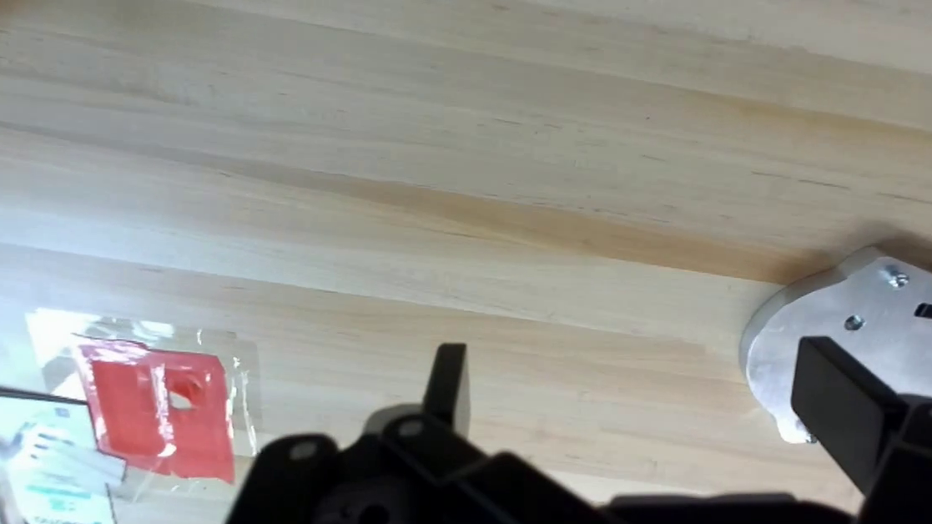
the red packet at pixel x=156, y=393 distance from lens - 21.8 inches
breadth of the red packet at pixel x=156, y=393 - 5.0 inches
